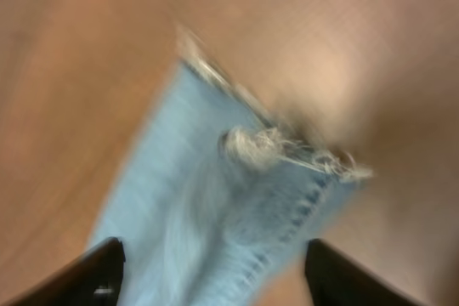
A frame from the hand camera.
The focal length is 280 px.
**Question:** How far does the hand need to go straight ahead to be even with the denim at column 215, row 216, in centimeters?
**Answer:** 11.7

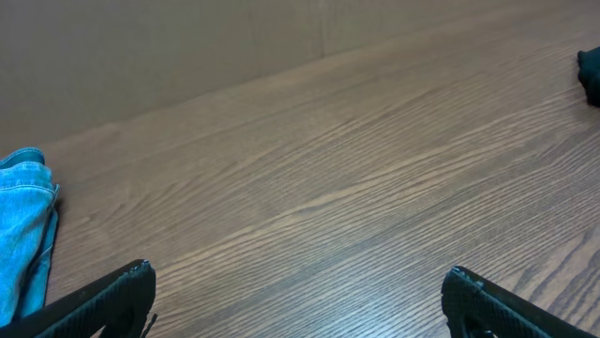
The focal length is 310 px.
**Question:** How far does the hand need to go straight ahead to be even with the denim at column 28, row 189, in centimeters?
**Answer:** 21.2

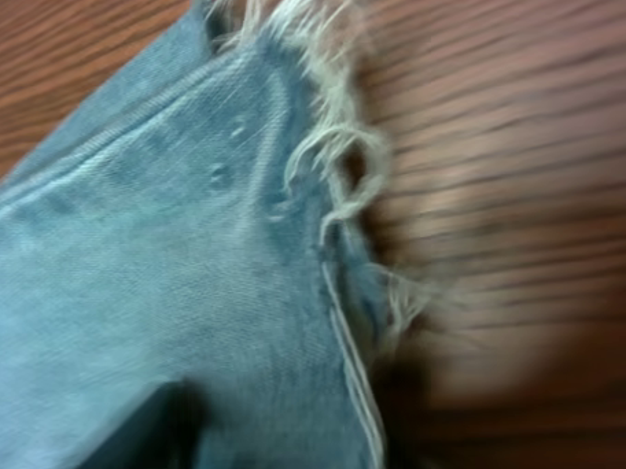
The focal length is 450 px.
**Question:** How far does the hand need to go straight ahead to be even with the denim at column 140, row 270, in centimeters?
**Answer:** 3.9

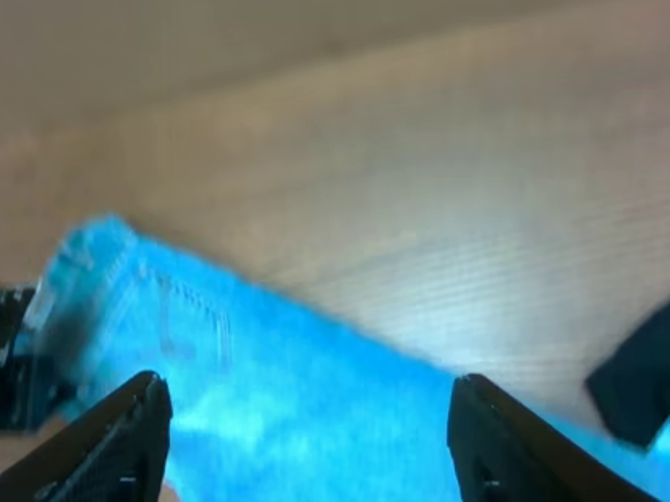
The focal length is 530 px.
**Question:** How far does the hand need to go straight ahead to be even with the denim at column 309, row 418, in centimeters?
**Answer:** 30.2

